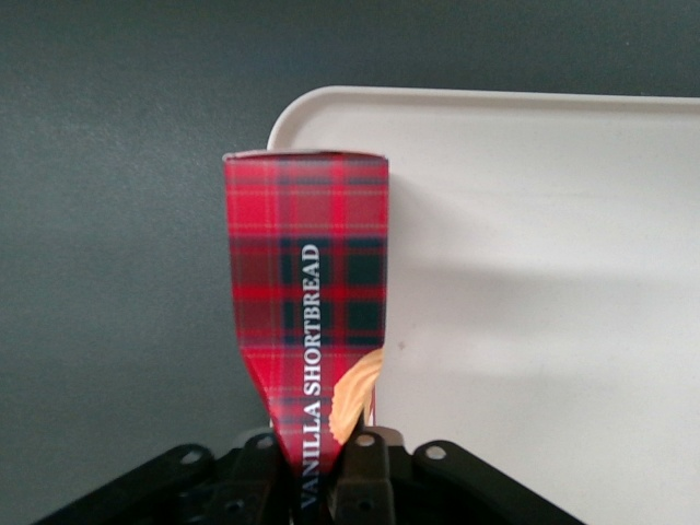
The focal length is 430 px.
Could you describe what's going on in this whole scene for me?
A black gripper at the bottom of the view is holding a red tartan box labelled "Vanilla Shortbread". The box is over the left edge of a pale, off-white tray with rounded corners. The tray sits on a plain dark grey-green surface.
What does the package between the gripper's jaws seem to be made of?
Thin cardboard
Could you estimate how far the red cookie box at <310, 275> is from the camera?
I'd estimate 0.105 m.
The point at <592, 97> is less than 0.3 m from camera, true?
yes
Can you tell if the point at <525, 220> is more than 0.52 m away from the camera?
no
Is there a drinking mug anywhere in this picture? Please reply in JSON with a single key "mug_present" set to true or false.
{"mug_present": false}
Measure the straight-line distance from the point at <586, 281> to the red cookie box at <310, 275>.
0.192 m or so.
